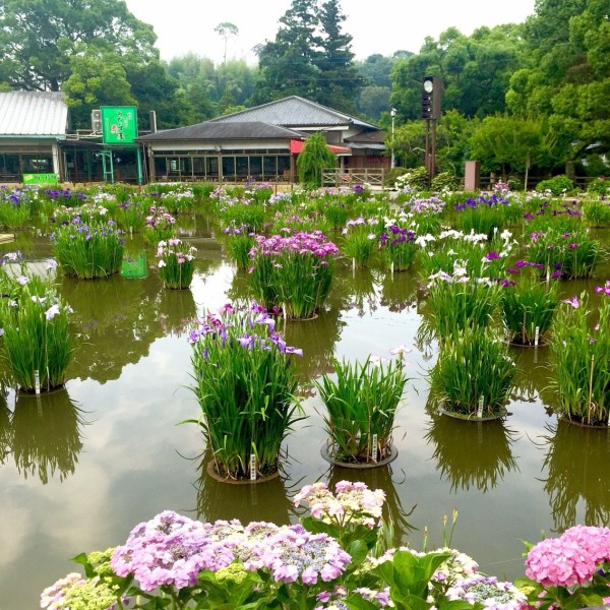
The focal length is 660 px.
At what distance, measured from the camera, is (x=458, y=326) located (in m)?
5.16

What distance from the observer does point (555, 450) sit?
3816mm

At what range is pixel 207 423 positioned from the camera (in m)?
3.59

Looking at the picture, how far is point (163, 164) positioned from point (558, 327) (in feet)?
109

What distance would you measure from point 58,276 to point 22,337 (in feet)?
16.6

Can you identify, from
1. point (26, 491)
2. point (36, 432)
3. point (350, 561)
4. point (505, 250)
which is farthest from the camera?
point (505, 250)

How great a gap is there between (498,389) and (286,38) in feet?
179

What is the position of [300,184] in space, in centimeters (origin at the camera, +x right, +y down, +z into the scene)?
(-19, -494, 2716)

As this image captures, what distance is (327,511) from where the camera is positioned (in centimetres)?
207

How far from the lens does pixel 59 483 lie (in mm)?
3523

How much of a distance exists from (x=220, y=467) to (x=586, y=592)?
7.38 feet

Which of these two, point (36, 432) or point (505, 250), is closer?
point (36, 432)

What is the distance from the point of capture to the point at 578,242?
8.50 m

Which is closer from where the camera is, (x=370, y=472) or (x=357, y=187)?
(x=370, y=472)

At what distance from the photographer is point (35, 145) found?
3525 cm

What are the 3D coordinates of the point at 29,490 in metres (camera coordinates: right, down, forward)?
(-1.43, 0.96, 3.44)

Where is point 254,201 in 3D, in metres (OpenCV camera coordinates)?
(-1.29, -2.65, 16.97)

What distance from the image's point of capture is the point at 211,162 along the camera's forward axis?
115 feet

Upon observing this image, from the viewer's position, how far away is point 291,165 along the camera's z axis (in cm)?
3303

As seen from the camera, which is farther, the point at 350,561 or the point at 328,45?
the point at 328,45

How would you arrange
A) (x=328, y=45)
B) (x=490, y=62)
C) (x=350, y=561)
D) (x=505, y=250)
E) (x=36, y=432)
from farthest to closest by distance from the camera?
(x=328, y=45)
(x=490, y=62)
(x=505, y=250)
(x=36, y=432)
(x=350, y=561)

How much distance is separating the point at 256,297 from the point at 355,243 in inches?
124

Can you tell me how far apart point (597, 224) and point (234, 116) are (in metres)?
30.0
